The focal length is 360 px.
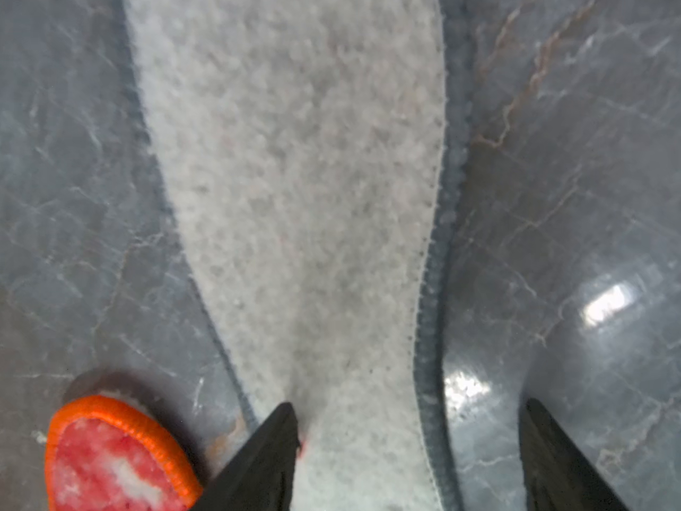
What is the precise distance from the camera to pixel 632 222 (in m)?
0.071

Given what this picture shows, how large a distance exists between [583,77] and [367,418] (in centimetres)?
10.1

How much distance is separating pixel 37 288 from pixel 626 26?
0.183 m

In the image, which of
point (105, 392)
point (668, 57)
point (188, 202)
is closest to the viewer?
point (668, 57)

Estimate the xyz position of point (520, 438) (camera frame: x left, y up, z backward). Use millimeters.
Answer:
(-50, -46, -95)

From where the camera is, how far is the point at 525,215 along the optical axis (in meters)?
0.079

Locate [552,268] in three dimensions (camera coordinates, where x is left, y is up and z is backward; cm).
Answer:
(-5.2, -0.3, -8.1)

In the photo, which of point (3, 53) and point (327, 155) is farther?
point (3, 53)

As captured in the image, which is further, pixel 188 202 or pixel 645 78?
pixel 188 202

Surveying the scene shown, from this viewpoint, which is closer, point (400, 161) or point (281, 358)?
point (400, 161)

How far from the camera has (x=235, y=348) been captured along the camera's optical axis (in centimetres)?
12.0

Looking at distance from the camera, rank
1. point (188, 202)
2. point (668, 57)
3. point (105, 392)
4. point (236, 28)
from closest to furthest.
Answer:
point (668, 57)
point (236, 28)
point (188, 202)
point (105, 392)

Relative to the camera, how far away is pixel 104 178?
11.7 cm

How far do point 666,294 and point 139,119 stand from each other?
141 millimetres

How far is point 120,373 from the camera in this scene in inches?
5.57

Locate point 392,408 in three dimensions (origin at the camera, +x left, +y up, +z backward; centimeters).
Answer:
(-1.6, -4.1, -10.7)

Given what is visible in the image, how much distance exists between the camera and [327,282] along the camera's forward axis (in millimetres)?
101

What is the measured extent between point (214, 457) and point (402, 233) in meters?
0.104

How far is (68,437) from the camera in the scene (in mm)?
144

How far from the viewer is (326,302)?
103mm

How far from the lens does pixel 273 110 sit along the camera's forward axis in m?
0.088

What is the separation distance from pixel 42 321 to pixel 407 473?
0.432 feet

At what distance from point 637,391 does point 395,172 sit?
0.081 meters
